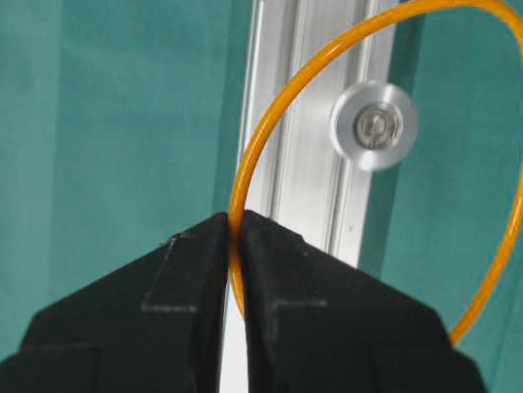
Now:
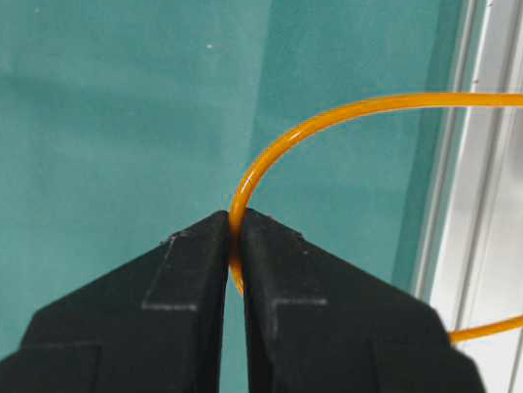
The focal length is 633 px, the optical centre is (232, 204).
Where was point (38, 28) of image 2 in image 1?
out of view
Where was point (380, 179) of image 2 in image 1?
[193, 103]
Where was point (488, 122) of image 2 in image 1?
[279, 39]
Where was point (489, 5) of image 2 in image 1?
out of view
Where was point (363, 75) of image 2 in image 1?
out of view
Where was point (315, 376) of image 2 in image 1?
on the gripper
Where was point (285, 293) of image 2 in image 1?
on the gripper
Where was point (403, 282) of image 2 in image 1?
[225, 203]
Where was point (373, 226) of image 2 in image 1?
[191, 149]
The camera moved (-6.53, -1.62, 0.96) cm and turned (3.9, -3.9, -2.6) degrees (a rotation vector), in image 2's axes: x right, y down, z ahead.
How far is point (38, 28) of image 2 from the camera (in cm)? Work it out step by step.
Match in image 1: out of view, so can't triangulate
Estimated depth: about 28.2 cm
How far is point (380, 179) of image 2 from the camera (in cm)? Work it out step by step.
Match in image 1: (193, 103)
Lens distortion: small
Corrected for the turn = (193, 103) rotated by (-3.9, 3.9, 2.6) degrees = (240, 146)
Parallax in x = 240 - 380 = -140 px
Pixels from centre = 240 - 232 = 8 px
Depth = (focal length * move right - pixels from centre * move ahead) / parallax = (633 * (-6.53) - 8 * 0.96) / (-140) = (-4133.49 - 7.68) / (-140) = -4141.17 / (-140) = 29.6 cm
